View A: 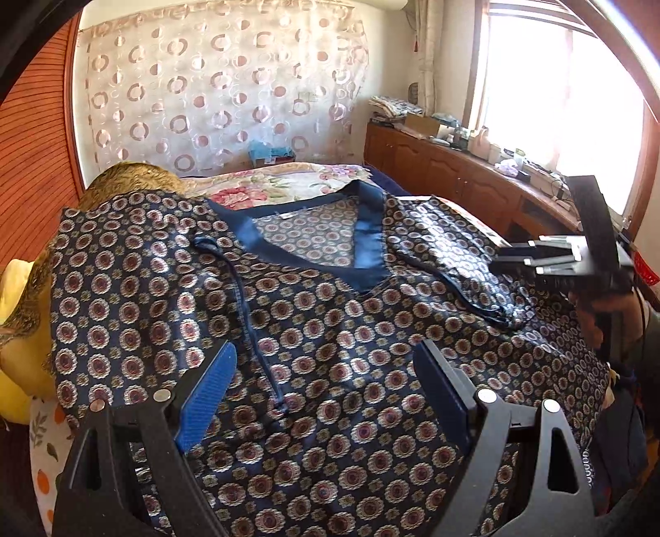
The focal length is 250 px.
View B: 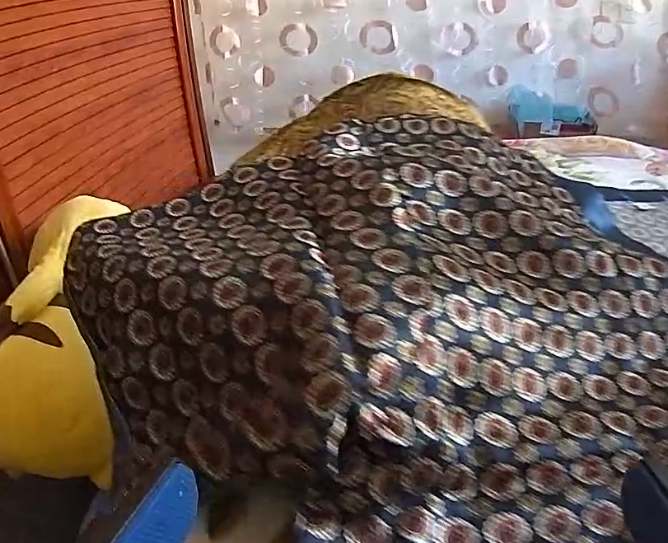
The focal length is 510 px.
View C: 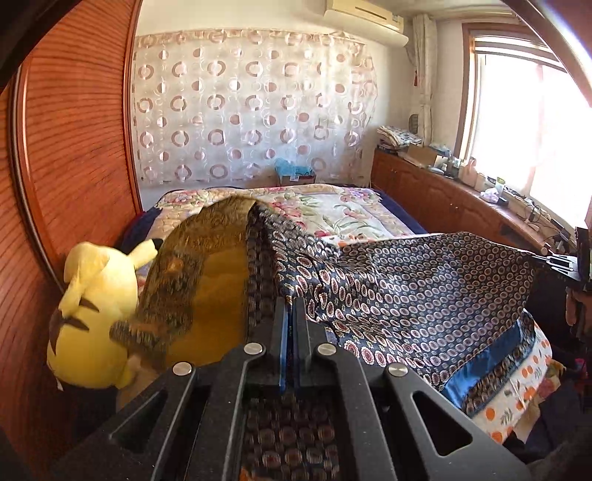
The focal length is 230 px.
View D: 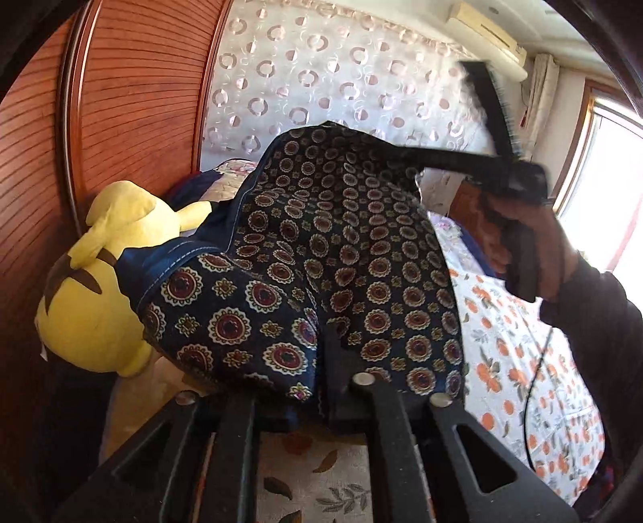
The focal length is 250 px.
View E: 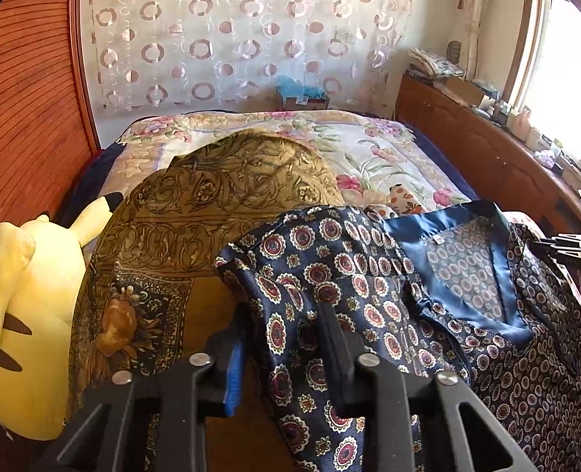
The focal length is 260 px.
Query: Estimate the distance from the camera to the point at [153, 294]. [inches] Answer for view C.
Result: About 9.3 in.
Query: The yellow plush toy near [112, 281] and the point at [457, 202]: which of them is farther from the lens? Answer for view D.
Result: I'd go with the point at [457, 202].
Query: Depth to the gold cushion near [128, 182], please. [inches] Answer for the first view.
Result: Estimated at 8.4 in.
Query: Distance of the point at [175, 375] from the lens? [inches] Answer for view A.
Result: It's about 5.1 in away.
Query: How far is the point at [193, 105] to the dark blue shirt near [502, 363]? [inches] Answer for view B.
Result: 46.8 in
